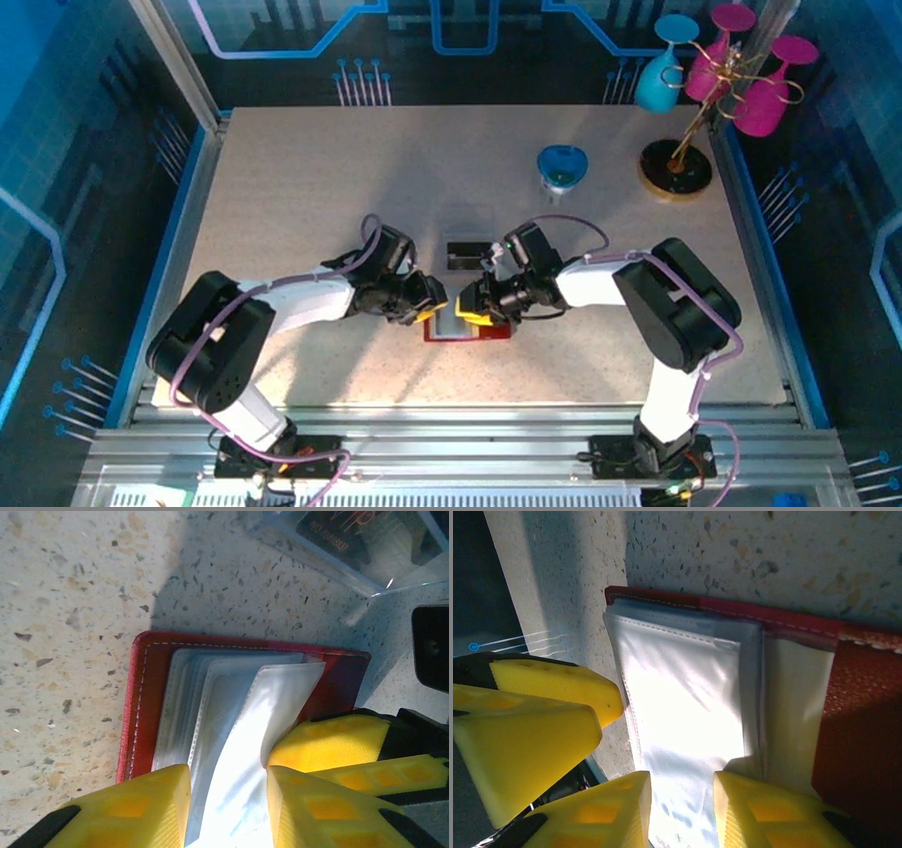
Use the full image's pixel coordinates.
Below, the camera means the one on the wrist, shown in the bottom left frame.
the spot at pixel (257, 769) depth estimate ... 5.4 in
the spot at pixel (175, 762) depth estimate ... 3.9 in
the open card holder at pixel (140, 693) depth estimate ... 3.4 in
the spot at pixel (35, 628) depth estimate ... 2.6 in
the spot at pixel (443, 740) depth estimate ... 5.1 in
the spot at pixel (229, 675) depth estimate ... 3.7 in
